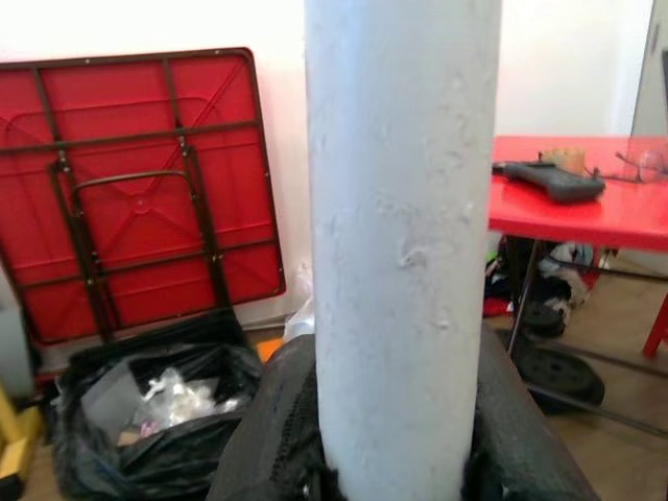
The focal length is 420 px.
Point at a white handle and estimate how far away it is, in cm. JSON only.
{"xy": [402, 239], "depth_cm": 5.3}
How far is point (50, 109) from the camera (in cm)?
115.3
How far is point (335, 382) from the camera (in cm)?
6.1
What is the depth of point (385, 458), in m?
0.06
